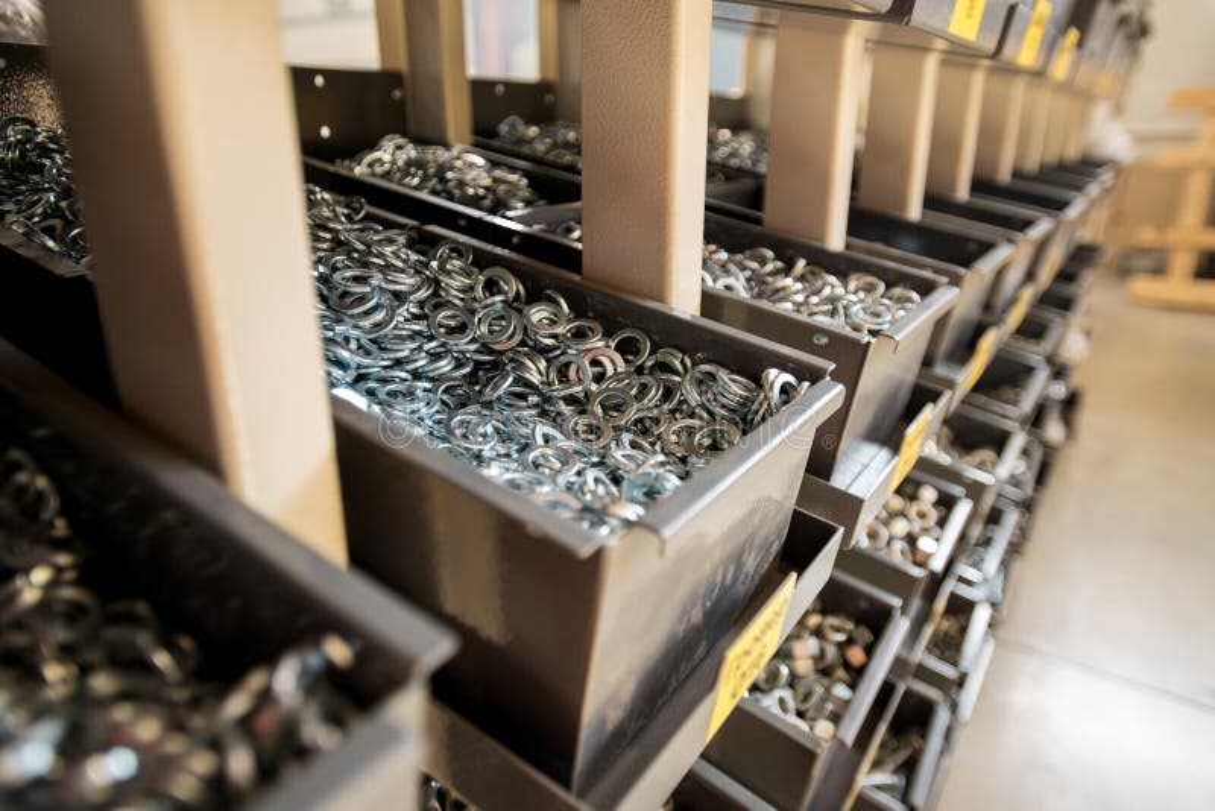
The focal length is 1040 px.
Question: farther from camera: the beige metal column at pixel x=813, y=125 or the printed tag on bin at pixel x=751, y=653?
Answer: the beige metal column

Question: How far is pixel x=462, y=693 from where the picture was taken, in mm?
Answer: approximately 522 millimeters

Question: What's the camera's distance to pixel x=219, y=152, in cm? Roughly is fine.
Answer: approximately 39 centimeters

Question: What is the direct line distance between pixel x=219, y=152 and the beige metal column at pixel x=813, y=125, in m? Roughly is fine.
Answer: approximately 0.62 meters

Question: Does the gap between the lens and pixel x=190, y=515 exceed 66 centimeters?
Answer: no

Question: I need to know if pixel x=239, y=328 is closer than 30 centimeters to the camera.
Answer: no

